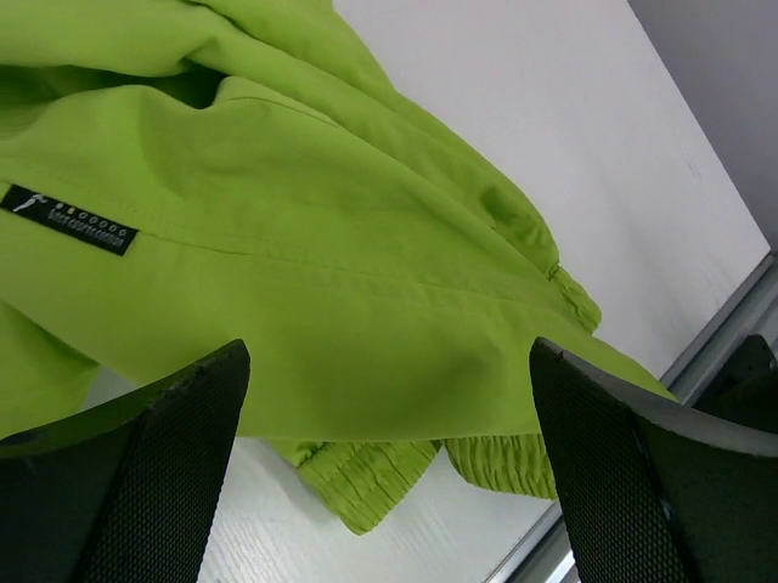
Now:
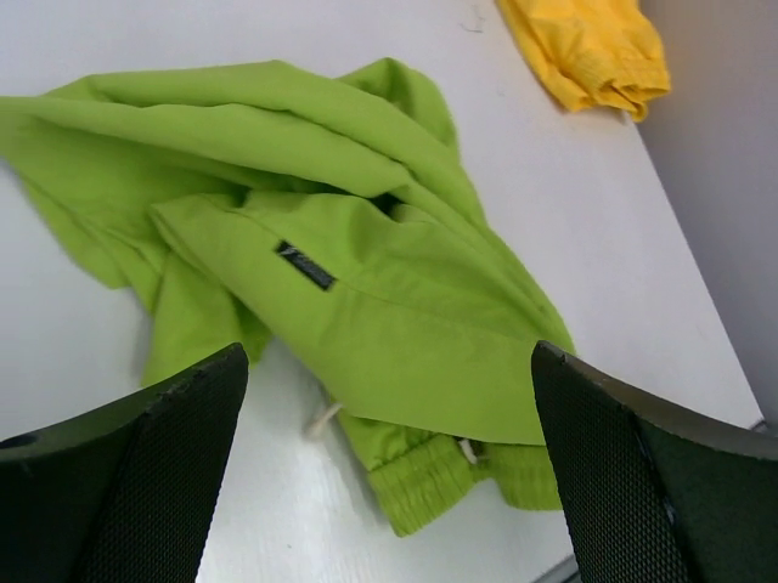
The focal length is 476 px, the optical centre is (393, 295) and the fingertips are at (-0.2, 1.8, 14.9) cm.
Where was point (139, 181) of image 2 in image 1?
out of view
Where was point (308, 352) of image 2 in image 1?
[122, 359]
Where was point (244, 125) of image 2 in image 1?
out of view
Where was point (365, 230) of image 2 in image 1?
[163, 136]
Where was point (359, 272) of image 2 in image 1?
[174, 211]
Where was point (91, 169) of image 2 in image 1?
out of view
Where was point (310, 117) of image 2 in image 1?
out of view
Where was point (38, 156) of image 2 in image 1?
out of view
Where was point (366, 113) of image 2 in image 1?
out of view
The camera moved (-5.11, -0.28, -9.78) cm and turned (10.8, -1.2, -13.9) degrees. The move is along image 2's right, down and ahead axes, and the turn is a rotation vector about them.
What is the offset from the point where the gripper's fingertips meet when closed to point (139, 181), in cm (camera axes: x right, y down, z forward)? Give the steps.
Match in image 1: out of view, so can't triangulate
Estimated depth ≈ 29.8 cm
Right of the camera ≈ -16.1 cm
Down from the camera ≈ -7.2 cm
Offset = (right, down, depth) - fingertips = (-16.1, -7.2, 29.8) - (-0.2, 1.8, 14.9) = (-15.9, -9.0, 14.9) cm
Would the fingertips close on that exact spot? no
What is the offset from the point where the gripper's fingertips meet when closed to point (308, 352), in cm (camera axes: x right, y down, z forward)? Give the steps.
Match in image 1: (122, 359)
Lens distortion: small
With the camera's turn undone = (122, 359) rotated by (-10.8, 1.2, 13.9) degrees = (109, 383)
Shift in x = 109 - 308 = -199 px
Pixels from centre = 109 - 393 = -284 px
Depth = (focal length · move right - pixels from centre · move ahead) / shift = (476 · (-5.11) - (-284) · (-9.78)) / (-199) = (-2432.36 - 2777.52) / (-199) = -5209.88 / (-199) = 26.2 cm
Right of the camera = (x - centre x) · depth / focal length = (308 - 393) · 26.2 / 476 = -4.7 cm
Down from the camera = (y - centre y) · depth / focal length = (352 - 295) · 26.2 / 476 = 3.1 cm
Offset = (right, down, depth) - fingertips = (-4.7, 3.1, 26.2) - (-0.2, 1.8, 14.9) = (-4.5, 1.3, 11.3) cm
Would the fingertips close on that exact spot? no
